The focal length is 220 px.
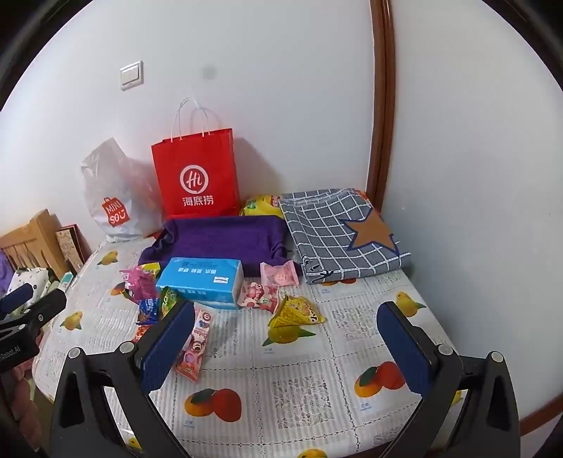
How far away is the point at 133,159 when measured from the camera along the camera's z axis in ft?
1.820

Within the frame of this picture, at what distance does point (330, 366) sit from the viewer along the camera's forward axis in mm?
277

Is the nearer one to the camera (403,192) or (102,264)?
(102,264)

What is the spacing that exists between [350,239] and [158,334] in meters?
0.497

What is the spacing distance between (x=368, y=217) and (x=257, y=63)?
0.549m

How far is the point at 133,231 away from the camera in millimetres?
546

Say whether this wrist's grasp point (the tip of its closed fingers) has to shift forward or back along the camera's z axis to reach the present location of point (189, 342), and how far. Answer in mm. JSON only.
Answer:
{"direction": "forward", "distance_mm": 137}

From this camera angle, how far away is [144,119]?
493mm

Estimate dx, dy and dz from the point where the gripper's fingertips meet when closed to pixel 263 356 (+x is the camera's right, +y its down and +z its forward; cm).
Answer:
(-3.4, 13.8, 16.2)

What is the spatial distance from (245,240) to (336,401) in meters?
0.421

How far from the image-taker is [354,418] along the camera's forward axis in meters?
0.206

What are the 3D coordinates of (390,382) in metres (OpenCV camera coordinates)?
(0.157, 0.212, 0.243)

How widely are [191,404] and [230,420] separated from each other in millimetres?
61

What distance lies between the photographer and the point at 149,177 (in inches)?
23.70

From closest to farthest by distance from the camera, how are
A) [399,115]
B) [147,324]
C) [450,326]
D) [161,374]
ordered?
1. [161,374]
2. [147,324]
3. [450,326]
4. [399,115]

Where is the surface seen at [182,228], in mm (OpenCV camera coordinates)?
(-304, -34, 591)

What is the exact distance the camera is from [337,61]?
1.570 feet

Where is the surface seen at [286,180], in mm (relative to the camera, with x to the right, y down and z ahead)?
(4, -194, 689)

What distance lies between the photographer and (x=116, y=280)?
411 mm

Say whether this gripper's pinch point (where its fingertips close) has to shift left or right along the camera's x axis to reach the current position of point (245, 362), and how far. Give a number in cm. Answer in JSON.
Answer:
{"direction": "left", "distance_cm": 6.0}

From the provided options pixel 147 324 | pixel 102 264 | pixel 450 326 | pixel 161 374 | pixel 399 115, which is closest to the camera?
pixel 161 374

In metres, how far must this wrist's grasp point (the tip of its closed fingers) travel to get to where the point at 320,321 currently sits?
0.245

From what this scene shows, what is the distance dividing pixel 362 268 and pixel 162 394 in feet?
1.424

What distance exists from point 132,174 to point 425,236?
838mm

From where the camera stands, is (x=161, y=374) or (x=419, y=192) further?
(x=419, y=192)

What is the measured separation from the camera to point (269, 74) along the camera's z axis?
1.613 feet

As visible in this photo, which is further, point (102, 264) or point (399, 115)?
point (399, 115)
